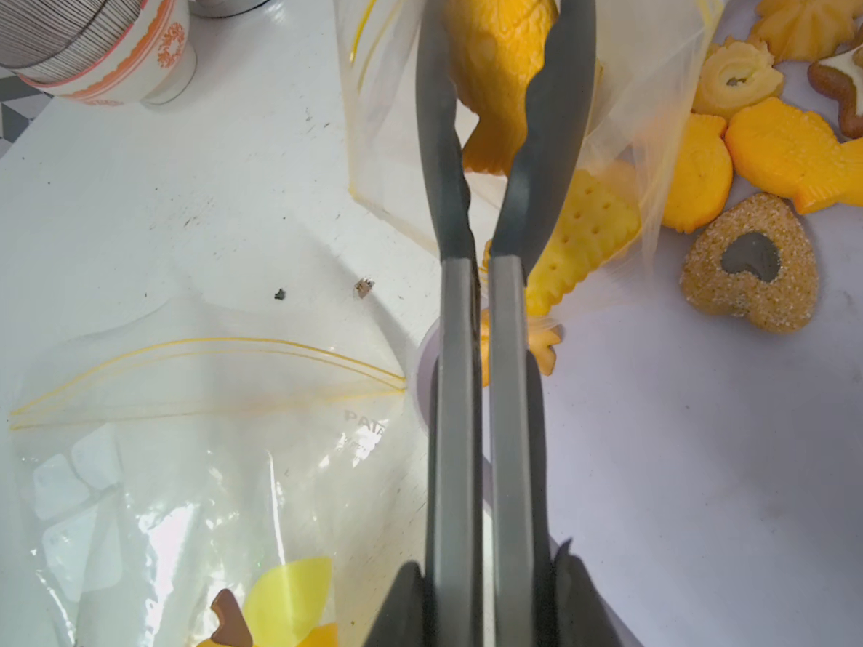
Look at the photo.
(1) If the orange fish-shaped cookie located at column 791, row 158 were pushed a little toward the right edge of the frame, would it get farther from the centre?
Solution: yes
(2) From the camera's view, which side of the gripper is the orange fish-shaped cookie on, right or left?
Solution: right
